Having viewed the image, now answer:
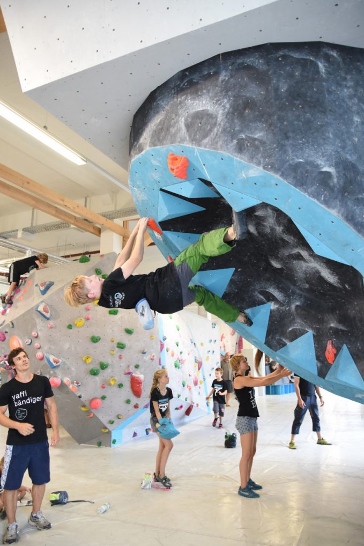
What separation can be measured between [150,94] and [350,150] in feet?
3.78

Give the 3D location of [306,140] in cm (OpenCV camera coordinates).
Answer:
(55, -59, 173)

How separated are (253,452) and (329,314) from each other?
1.70 metres

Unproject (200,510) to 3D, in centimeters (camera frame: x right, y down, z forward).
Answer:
(16, 206, 338)

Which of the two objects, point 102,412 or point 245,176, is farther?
point 102,412

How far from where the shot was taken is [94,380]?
5.72m

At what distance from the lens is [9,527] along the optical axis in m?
2.91

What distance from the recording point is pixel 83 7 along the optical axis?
2.00m

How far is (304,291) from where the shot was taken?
295 cm

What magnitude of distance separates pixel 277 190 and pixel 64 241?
1205 centimetres

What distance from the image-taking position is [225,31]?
5.85 feet

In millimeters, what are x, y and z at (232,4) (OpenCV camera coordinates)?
(220, -1159, 1678)

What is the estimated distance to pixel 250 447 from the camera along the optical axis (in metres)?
3.69

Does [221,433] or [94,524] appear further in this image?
[221,433]

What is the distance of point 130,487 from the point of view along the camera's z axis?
4063 mm

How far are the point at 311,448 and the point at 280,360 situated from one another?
3.19 metres

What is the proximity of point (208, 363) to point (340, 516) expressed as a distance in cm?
609

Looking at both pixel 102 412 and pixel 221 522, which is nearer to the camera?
pixel 221 522

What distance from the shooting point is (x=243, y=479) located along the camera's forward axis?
12.2ft

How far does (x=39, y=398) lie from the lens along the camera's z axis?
3138mm

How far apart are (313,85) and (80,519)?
11.7 ft

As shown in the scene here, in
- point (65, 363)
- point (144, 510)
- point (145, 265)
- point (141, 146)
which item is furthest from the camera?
point (145, 265)

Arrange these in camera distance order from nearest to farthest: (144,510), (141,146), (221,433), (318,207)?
(318,207) < (141,146) < (144,510) < (221,433)
